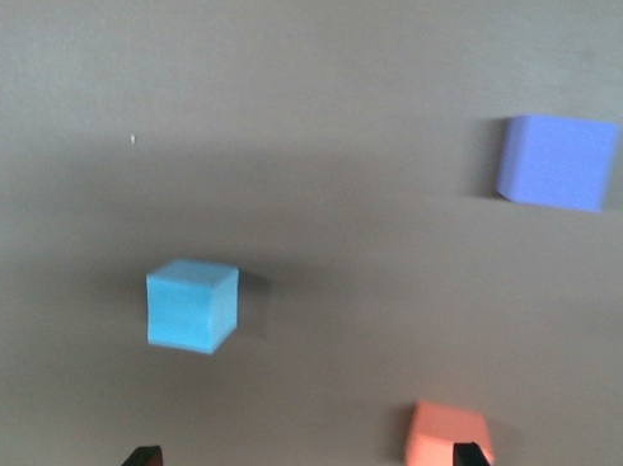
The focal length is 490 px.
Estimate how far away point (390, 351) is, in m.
0.46
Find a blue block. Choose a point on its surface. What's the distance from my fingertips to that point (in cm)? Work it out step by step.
Where the fingertips would meet: pixel (309, 453), depth ≈ 16.4 cm
Blue block: pixel (192, 306), depth ≈ 40.2 cm
Ahead = object depth - fingertip depth = 40.2 - 16.4 = 23.8 cm
Right of the fingertips ≈ -11.1 cm
Down from the fingertips ≈ -3.4 cm
Straight-line distance = √(ahead² + right² + down²) = √(23.8² + (-11.1)² + (-3.4)²) = 26.5 cm
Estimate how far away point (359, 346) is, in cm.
46.0
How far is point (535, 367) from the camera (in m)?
0.44
